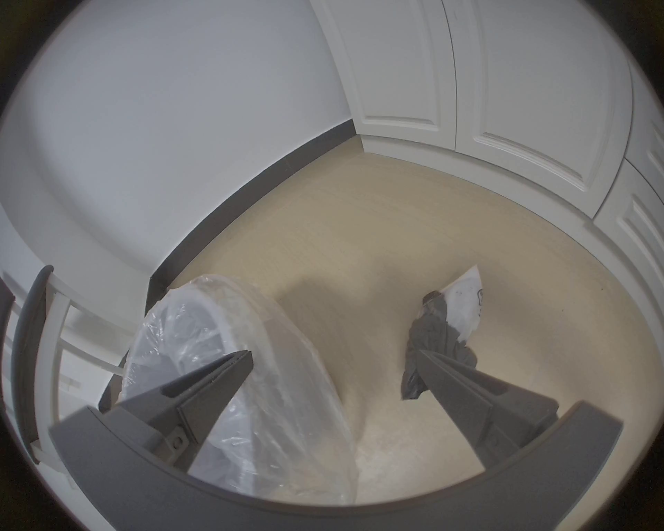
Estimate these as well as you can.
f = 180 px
What's the distance to the point at (358, 260) from the camera position in millimeters? Roughly is fine.
Answer:
397 mm
Estimate how far from the lens the point at (183, 276) is. Measure in millimeters. Roughly is fine.
Answer:
630 mm
Estimate depth: the point at (198, 151). Measure in millimeters. Roughly is fine.
Answer:
480 mm
